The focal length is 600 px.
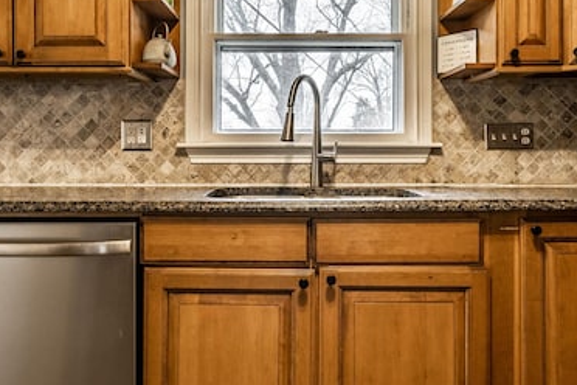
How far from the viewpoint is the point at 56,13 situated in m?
2.10

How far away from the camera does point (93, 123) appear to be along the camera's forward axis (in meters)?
2.49

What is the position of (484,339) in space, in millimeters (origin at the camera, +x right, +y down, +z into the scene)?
(599, 445, 1844)

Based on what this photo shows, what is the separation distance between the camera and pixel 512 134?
2.45 meters

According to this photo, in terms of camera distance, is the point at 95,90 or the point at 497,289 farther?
the point at 95,90

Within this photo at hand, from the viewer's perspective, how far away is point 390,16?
8.30ft

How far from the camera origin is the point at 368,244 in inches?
72.6

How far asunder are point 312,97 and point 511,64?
2.66 feet

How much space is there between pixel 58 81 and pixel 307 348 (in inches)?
58.9

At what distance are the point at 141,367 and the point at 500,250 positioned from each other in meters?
1.16

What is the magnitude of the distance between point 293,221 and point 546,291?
0.80 meters

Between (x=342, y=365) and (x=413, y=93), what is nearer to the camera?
(x=342, y=365)

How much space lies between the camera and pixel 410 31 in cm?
247

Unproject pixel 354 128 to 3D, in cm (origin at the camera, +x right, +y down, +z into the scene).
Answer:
(28, -28, 256)

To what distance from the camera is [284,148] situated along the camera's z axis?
8.21ft

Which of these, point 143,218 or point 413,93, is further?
point 413,93

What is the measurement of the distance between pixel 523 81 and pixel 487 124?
23 centimetres

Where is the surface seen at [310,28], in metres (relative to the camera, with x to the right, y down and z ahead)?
(0.10, -0.71, 2.56)

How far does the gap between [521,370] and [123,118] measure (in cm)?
175

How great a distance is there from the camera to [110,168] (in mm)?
2499

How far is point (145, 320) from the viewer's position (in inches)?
73.5
